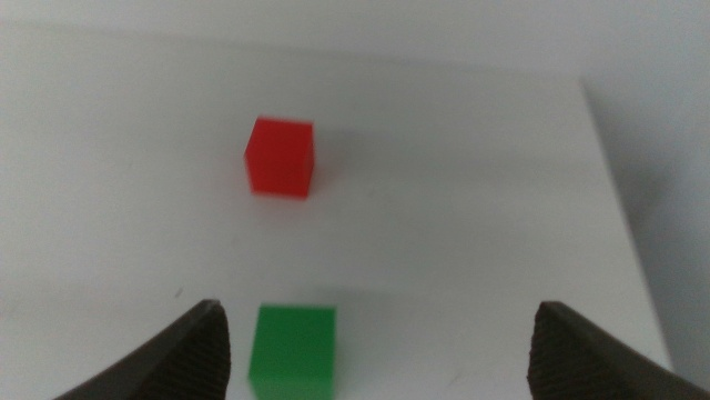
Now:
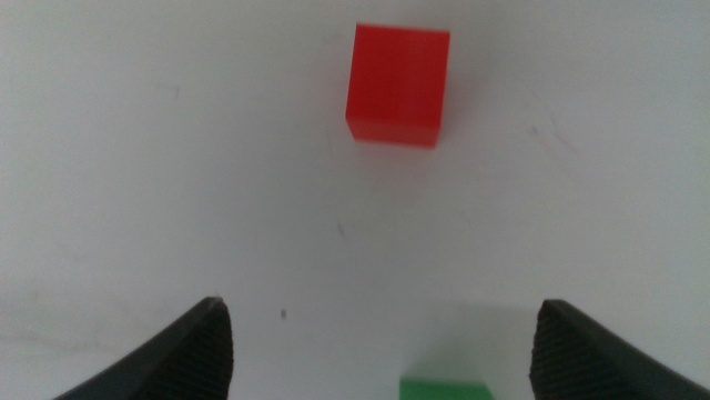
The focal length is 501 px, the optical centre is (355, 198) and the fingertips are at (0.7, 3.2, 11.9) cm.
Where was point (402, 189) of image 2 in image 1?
[281, 220]
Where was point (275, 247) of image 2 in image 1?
[186, 247]
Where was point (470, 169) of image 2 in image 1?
[330, 211]
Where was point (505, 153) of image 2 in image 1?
[353, 203]
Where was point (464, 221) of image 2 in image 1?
[324, 238]
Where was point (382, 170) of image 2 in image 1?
[268, 208]
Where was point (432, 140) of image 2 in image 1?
[304, 193]
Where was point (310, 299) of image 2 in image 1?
[205, 283]
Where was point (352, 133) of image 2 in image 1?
[250, 177]
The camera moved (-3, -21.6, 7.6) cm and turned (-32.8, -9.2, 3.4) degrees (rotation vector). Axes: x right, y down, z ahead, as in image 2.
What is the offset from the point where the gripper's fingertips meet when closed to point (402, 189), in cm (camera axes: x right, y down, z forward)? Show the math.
In image 1: (281, 220)
Lens distortion: small
Corrected for the turn = (281, 220) rotated by (32.8, 9.2, -3.4) degrees = (351, -91)
Shift in y = -91 − 189 = -280 px
Pixels from centre = -91 − 198 = -289 px
Depth = (focal length × move down − pixels from centre × move ahead) ÷ shift = (501 × (-21.6) − (-289) × 7.6) ÷ (-280) = (-10821.6 − (-2196.4)) ÷ (-280) = -8625.2 ÷ (-280) = 30.8 cm
Right of the camera = (x − centre x) × depth ÷ focal length = (402 − 355) × 30.8 ÷ 501 = 2.9 cm
Down from the camera = (y − centre y) × depth ÷ focal length = (189 − 198) × 30.8 ÷ 501 = -0.6 cm
Offset = (right, down, depth) − fingertips = (2.9, -0.6, 30.8) − (0.7, 3.2, 11.9) = (2.2, -3.8, 18.9) cm
Between the fingers? no
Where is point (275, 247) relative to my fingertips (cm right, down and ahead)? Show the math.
In image 1: (186, 247)
Lens distortion: small
Corrected for the turn = (186, 247) rotated by (32.8, 9.2, -3.4) degrees = (255, -47)
Shift in y = -47 − 247 = -294 px
Pixels from centre = -47 − 198 = -245 px
Depth = (focal length × move down − pixels from centre × move ahead) ÷ shift = (501 × (-21.6) − (-245) × 7.6) ÷ (-294) = (-10821.6 − (-1862)) ÷ (-294) = -8959.6 ÷ (-294) = 30.5 cm
Right of the camera = (x − centre x) × depth ÷ focal length = (275 − 355) × 30.5 ÷ 501 = -4.9 cm
Down from the camera = (y − centre y) × depth ÷ focal length = (247 − 198) × 30.5 ÷ 501 = 3.0 cm
Offset = (right, down, depth) − fingertips = (-4.9, 3.0, 30.5) − (0.7, 3.2, 11.9) = (-5.6, -0.2, 18.6) cm
Between the fingers? no
